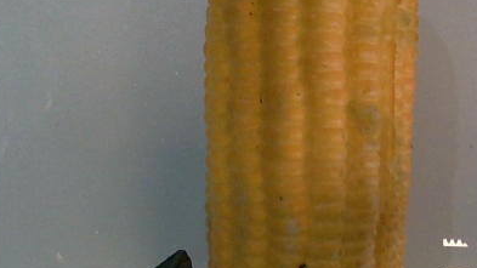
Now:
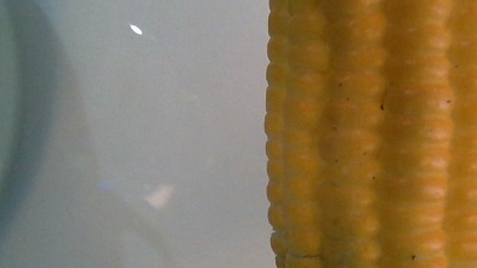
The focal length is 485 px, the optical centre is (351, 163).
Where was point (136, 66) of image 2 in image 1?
out of view
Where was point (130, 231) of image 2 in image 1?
out of view
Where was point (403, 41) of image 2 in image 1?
moved
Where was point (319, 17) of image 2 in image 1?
moved
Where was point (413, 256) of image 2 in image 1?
moved
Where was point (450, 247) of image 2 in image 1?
moved
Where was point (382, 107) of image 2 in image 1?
moved
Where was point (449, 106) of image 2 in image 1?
moved
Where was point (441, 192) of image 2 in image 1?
moved
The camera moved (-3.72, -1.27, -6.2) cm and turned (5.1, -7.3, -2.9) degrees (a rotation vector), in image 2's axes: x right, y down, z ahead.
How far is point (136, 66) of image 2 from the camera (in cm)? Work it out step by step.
Match in image 1: out of view, so can't triangulate
Depth by eye ≈ 24.5 cm
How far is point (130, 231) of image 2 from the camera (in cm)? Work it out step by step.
Match in image 1: out of view, so can't triangulate
Depth by eye ≈ 23.9 cm
